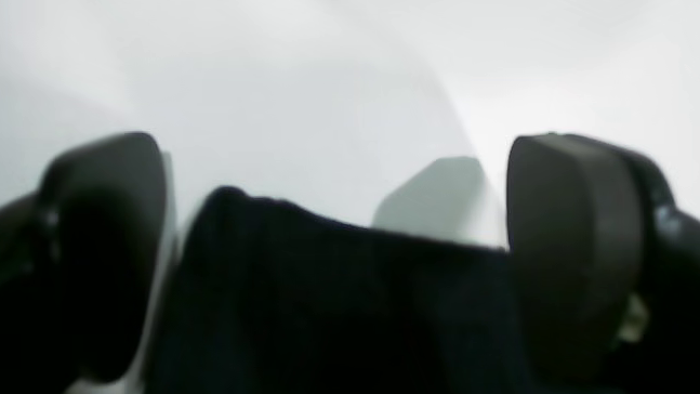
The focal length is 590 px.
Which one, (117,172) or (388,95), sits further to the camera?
(388,95)

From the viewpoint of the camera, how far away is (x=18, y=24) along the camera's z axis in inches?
4.89

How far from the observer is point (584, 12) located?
0.454 ft

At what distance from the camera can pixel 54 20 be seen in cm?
12.5

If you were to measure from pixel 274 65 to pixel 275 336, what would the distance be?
0.058 metres

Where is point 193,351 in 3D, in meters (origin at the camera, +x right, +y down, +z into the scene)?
(-0.030, 0.030, 0.114)

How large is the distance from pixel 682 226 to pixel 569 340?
0.021m

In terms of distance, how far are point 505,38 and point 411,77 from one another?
2.4cm

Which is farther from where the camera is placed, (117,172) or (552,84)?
(552,84)

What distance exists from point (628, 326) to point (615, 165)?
2.1cm

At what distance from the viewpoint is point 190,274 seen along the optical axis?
116mm

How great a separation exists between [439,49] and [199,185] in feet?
0.204

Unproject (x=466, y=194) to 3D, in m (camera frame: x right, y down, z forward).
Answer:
(0.026, -0.001, 0.134)

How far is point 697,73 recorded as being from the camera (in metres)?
0.141

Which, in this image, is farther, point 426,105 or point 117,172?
point 426,105

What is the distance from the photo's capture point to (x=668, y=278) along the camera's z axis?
0.070 metres

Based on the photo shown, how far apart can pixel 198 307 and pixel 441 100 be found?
2.73 inches

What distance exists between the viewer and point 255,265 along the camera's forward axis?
117 millimetres

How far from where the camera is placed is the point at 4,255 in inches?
2.69

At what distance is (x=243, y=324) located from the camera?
115 mm

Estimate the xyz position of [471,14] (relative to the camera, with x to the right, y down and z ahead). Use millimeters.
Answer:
(28, -42, 135)
